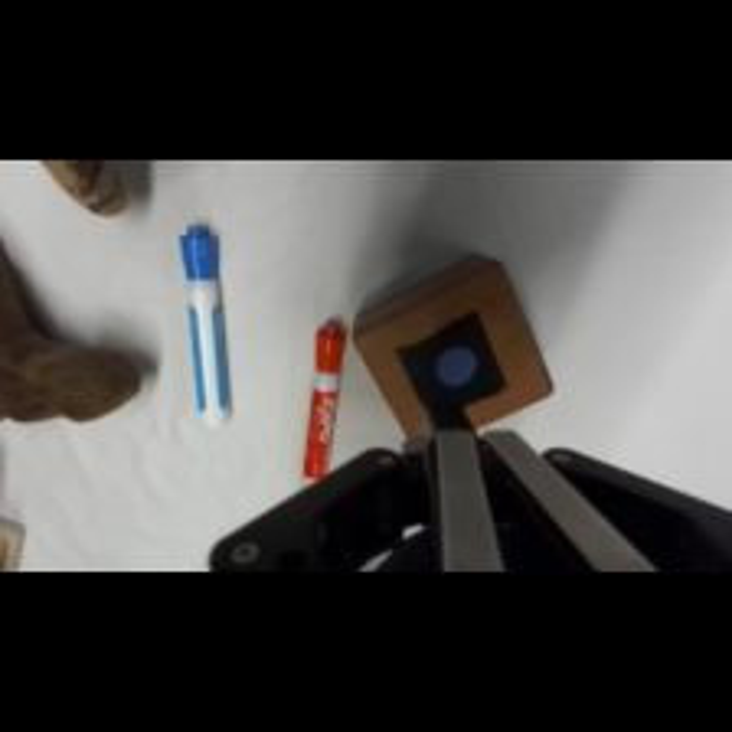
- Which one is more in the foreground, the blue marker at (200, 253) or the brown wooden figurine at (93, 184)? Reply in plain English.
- Of the blue marker at (200, 253) and the brown wooden figurine at (93, 184), the shallower in depth is the brown wooden figurine.
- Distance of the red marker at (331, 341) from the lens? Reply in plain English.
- The depth of the red marker at (331, 341) is 9.2 inches.
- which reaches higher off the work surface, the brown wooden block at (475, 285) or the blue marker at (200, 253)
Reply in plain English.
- Of the brown wooden block at (475, 285) and the blue marker at (200, 253), the brown wooden block is taller.
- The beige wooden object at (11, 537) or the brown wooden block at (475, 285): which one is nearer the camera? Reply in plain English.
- For the beige wooden object at (11, 537) versus the brown wooden block at (475, 285), closer to the camera is the brown wooden block.
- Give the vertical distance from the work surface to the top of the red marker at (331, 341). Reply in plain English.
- Measured up from the work surface, the highest point of the red marker at (331, 341) is at 0.7 inches.
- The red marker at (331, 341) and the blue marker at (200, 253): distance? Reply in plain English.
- The red marker at (331, 341) and the blue marker at (200, 253) sit about 3.4 inches from each other.
